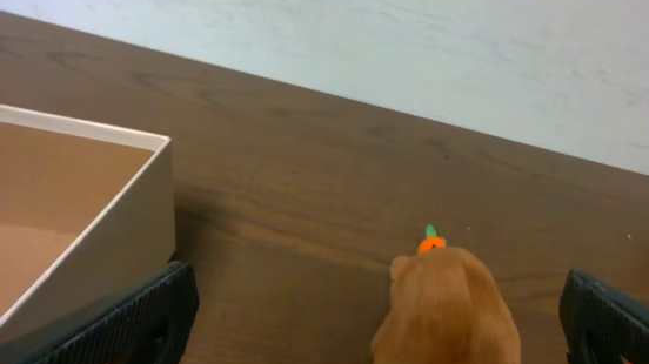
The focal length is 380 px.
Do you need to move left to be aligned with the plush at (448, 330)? nope
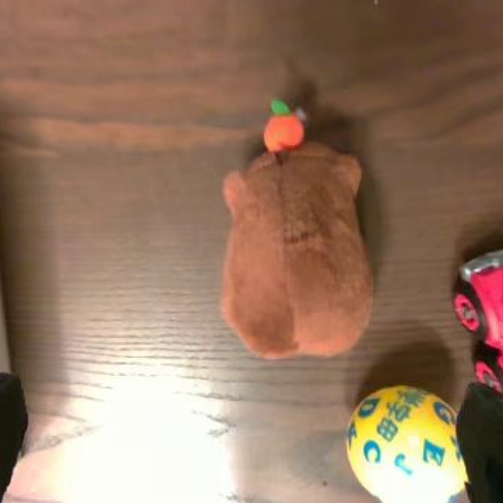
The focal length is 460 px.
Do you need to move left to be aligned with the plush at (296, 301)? nope
